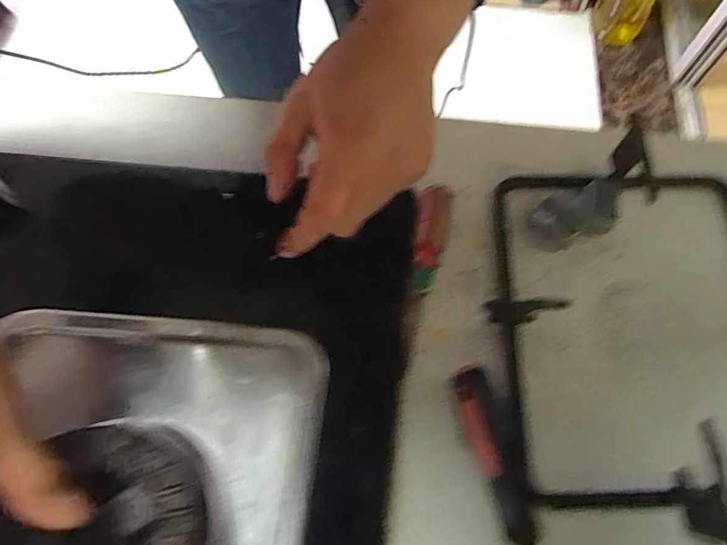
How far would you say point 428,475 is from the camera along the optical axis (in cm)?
30.1

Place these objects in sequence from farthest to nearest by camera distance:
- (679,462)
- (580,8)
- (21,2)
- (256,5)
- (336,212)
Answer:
(21,2)
(580,8)
(256,5)
(679,462)
(336,212)

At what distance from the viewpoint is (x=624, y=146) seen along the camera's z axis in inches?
13.02

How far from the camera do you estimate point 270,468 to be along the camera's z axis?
1.046ft

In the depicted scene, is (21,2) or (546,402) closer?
(546,402)

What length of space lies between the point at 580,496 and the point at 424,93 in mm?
270

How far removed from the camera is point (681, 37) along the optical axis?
48.28 inches

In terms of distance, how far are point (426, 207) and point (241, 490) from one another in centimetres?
22.3

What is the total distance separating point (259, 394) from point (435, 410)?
0.12 m

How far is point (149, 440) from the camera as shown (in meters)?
0.30

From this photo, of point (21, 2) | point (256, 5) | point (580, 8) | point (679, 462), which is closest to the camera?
point (679, 462)

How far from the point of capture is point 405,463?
30.9 centimetres

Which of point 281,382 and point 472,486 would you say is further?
point 281,382

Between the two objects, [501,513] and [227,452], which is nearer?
[501,513]

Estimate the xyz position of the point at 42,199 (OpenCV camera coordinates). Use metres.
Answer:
(-0.335, -0.081, 0.547)

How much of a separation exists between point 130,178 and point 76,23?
131.9 cm

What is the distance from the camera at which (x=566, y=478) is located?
292 millimetres

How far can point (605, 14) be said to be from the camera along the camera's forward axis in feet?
4.17

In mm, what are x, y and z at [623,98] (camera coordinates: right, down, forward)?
(768, -512, 1238)

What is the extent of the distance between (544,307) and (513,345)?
0.144 feet

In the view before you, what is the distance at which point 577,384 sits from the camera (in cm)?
31.1

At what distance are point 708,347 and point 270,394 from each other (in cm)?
31.0

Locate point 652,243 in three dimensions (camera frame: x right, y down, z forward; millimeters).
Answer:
(228, -23, 335)
